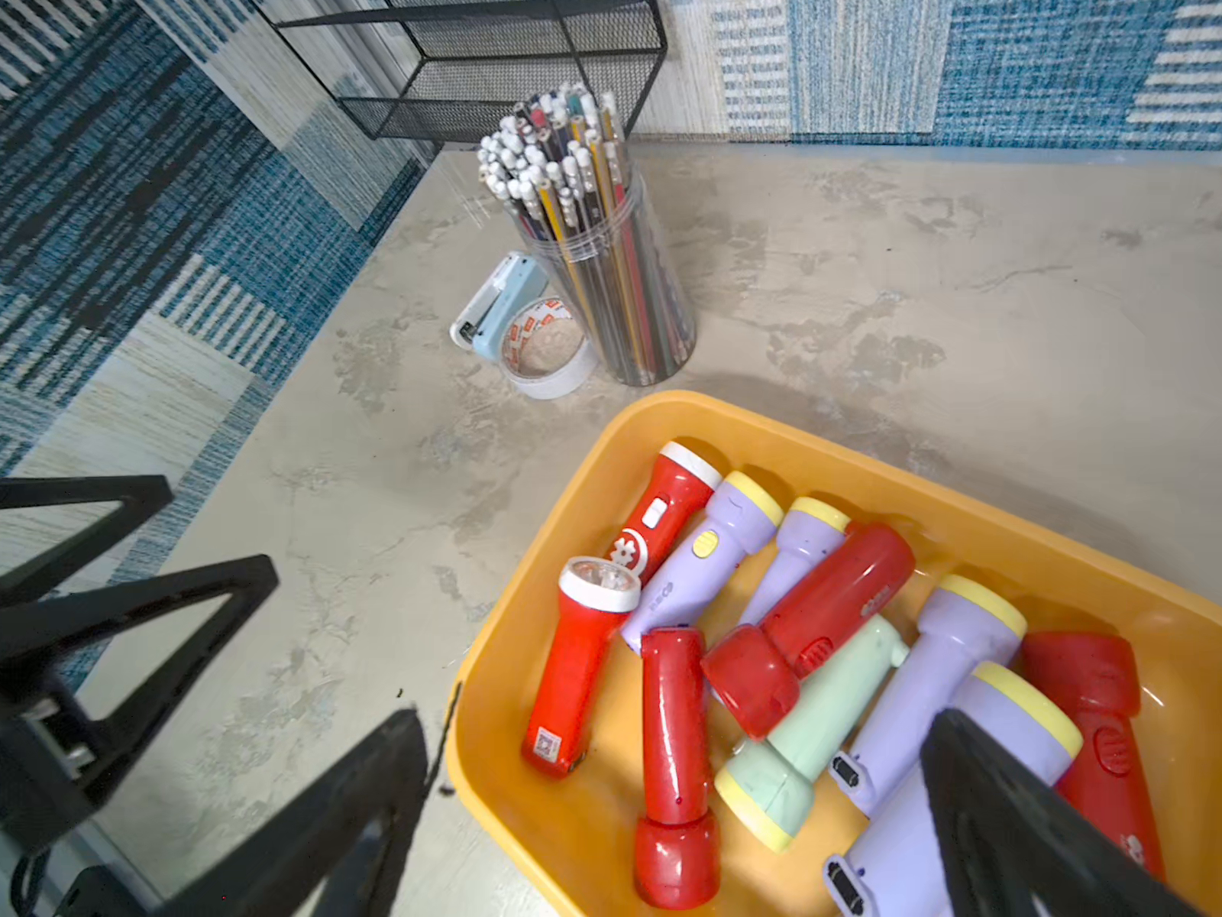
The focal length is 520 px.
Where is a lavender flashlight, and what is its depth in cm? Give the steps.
Location: (973, 628)
Endpoints: (856, 805), (993, 592)
Apparent size = sqrt((993 - 856)**2 + (805 - 592)**2) = 253 px
Physical size ~ 12.1 cm
Distance from the camera = focal length * physical size / apparent size = 520 * 12.1 / 253 = 24.9 cm
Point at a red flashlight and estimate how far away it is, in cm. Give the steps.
Location: (764, 657)
Endpoints: (726, 706), (893, 529)
Apparent size = sqrt((893 - 726)**2 + (706 - 529)**2) = 243 px
Physical size ~ 12.2 cm
Distance from the camera = focal length * physical size / apparent size = 520 * 12.2 / 243 = 26.1 cm
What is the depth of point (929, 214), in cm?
42.8
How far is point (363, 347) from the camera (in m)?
0.557
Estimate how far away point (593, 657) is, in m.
0.302
